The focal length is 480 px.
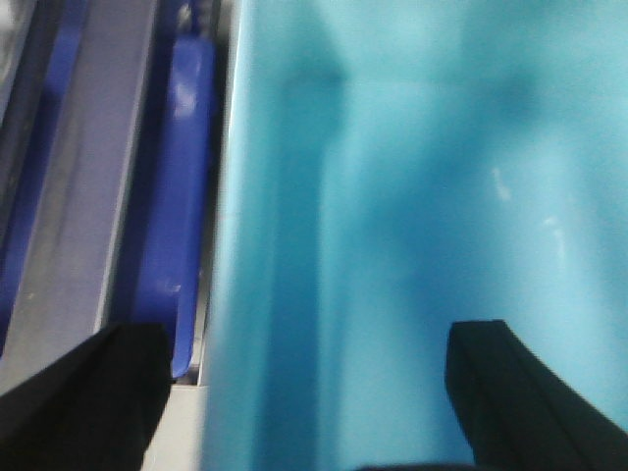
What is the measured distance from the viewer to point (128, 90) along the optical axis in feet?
0.782

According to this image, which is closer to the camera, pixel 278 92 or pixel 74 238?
pixel 74 238

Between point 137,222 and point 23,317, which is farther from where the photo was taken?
point 137,222

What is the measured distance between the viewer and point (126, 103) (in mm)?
236

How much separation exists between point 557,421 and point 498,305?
0.475ft

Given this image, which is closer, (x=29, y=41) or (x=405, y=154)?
(x=405, y=154)

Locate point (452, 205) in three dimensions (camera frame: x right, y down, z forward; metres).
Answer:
(0.071, -0.004, 0.225)

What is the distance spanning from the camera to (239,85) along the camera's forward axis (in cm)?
15.5

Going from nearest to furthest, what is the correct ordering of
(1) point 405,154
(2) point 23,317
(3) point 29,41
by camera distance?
(2) point 23,317 → (1) point 405,154 → (3) point 29,41

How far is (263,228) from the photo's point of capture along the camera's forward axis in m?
0.232

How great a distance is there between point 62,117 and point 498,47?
0.667ft

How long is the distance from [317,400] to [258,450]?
0.106ft

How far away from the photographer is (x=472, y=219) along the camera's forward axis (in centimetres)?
22.4

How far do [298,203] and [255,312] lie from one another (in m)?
0.054

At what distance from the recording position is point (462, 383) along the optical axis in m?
0.100

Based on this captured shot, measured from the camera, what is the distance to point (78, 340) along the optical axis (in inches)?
7.77

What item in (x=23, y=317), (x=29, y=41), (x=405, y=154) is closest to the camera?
(x=23, y=317)

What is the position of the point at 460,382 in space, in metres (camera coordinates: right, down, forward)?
(0.033, 0.035, 0.101)

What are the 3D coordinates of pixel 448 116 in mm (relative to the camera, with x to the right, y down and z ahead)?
(73, -48, 239)

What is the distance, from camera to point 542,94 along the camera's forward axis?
0.242 metres

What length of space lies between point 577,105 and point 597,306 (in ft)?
0.328

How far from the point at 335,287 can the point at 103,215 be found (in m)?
0.108

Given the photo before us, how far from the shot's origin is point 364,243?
0.719 ft
